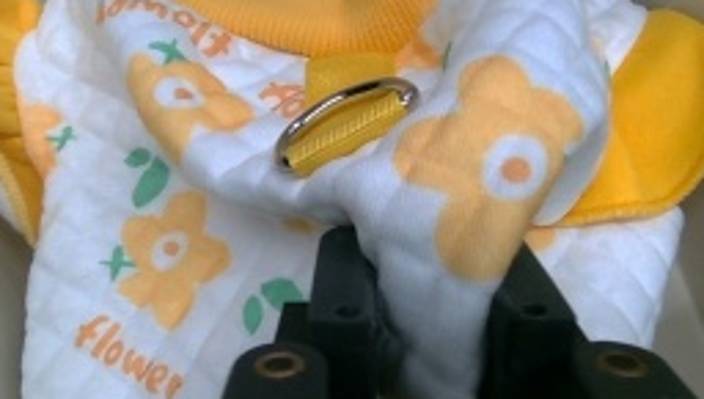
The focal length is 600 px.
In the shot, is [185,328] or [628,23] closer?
[185,328]

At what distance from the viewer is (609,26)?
0.145 meters

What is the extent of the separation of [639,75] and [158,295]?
12.0cm

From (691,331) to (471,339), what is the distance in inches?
4.69

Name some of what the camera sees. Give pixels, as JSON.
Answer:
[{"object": "small quilted garment", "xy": [185, 180]}, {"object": "metal D-ring", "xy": [347, 122]}]

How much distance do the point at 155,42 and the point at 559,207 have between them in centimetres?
8.9

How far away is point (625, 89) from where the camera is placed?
139 mm

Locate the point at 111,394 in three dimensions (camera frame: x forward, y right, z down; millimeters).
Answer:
(124, -51, 41)

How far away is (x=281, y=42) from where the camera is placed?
0.138 m

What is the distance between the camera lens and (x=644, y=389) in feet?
0.205

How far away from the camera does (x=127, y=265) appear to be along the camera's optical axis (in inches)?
5.27

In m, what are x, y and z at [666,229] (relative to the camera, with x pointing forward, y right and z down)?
(0.133, 0.071, 0.007)

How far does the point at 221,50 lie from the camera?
12.8cm

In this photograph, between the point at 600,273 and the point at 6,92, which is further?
the point at 6,92

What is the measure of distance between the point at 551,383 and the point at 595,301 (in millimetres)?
53

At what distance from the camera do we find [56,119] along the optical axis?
149 millimetres

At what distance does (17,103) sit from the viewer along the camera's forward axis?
14.9 centimetres
